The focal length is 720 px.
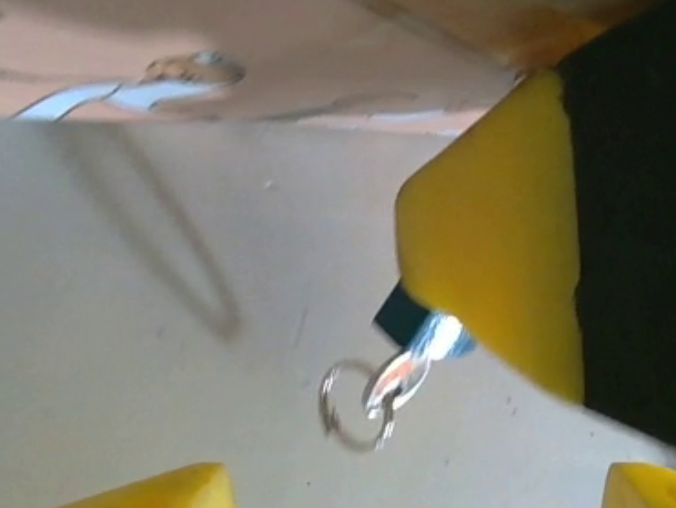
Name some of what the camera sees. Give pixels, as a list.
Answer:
- small wire ring (357, 404)
- padlock (421, 337)

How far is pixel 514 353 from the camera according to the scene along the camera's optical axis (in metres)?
0.077

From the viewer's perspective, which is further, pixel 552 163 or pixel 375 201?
pixel 375 201

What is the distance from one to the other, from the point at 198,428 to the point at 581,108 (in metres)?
0.080

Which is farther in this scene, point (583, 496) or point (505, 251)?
point (583, 496)

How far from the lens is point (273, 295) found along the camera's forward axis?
0.131 metres

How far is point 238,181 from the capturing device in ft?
0.421

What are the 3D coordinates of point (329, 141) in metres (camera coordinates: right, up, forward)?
(-0.001, 0.023, 0.145)

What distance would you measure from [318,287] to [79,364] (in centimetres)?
4.8

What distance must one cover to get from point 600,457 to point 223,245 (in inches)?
6.02

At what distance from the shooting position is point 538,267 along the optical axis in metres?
0.072

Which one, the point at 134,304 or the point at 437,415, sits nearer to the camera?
the point at 134,304

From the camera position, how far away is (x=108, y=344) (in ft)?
0.357

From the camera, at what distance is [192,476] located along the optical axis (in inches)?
3.48

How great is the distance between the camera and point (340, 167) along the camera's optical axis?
0.482 ft

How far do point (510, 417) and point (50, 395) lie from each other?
120mm

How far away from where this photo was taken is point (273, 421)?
0.129 meters

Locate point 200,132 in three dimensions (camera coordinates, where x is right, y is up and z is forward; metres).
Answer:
(-0.023, 0.021, 0.123)
